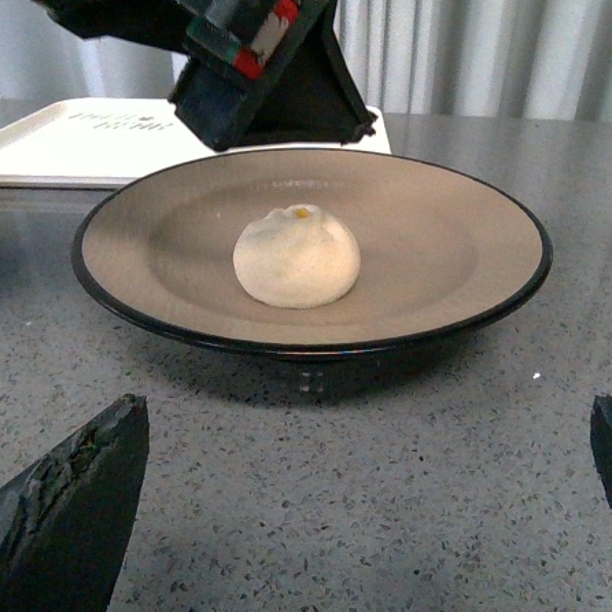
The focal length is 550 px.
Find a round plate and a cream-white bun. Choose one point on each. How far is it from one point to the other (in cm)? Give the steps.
Round plate: pixel (454, 251), depth ≈ 27.9 cm
Cream-white bun: pixel (295, 255), depth ≈ 23.1 cm
Offset in the image plane ≈ 8.0 cm
Depth offset = 27.9 - 23.1 = 4.8 cm
Total distance = √(offset in the image plane² + depth offset²) = √(8.0² + 4.8²) = 9.3 cm
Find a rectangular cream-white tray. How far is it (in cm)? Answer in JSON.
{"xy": [88, 142], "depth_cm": 54.9}
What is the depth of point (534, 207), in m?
0.42
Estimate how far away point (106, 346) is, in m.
0.26
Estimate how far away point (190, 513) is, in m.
0.18
